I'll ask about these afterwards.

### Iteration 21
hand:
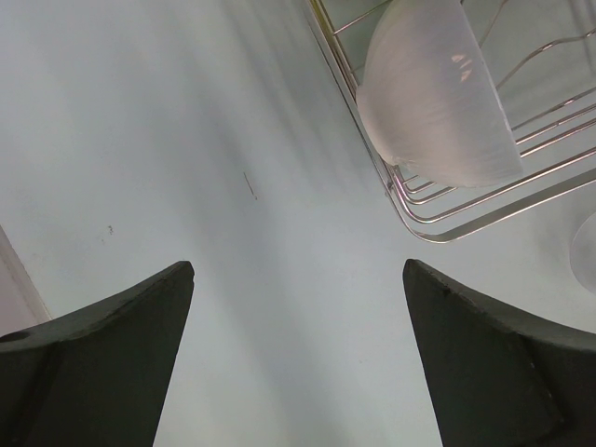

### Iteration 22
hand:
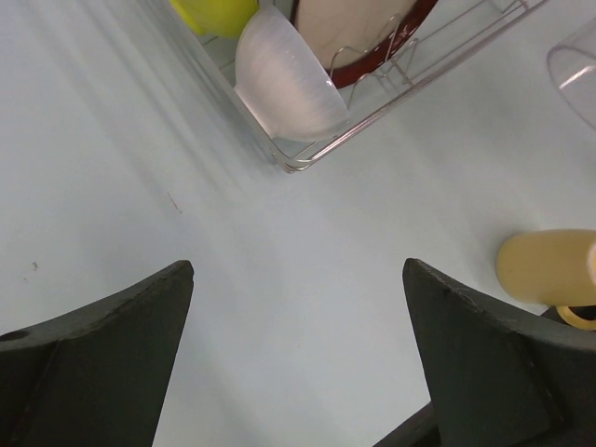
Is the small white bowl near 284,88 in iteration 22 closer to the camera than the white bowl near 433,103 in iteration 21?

Nope.

